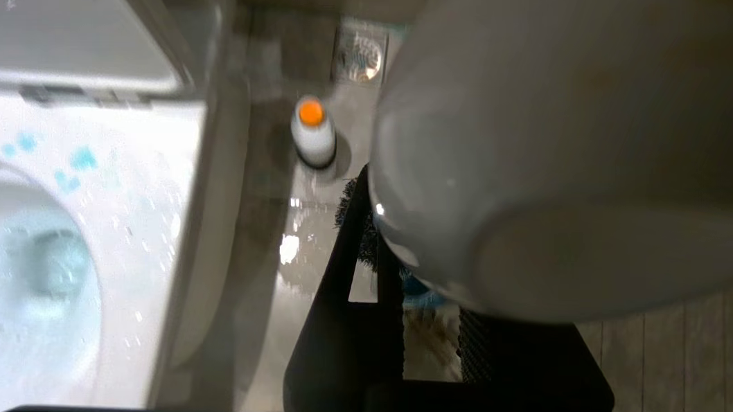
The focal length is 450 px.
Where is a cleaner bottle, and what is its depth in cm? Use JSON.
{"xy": [314, 133], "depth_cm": 57.9}
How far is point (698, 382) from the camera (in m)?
0.823
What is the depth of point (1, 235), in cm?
50.3
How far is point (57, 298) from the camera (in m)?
0.536
